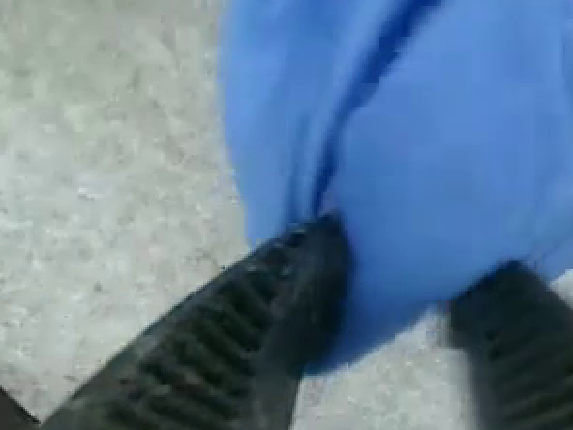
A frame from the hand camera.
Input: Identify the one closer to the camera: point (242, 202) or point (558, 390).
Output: point (558, 390)
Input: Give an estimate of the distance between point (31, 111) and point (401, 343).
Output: 12 cm
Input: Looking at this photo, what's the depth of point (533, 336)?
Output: 11 cm
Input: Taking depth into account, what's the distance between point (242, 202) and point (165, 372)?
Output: 13 cm
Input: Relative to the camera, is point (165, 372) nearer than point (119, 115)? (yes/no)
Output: yes
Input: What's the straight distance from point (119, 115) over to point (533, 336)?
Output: 14 cm
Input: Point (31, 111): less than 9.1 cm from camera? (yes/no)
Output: no
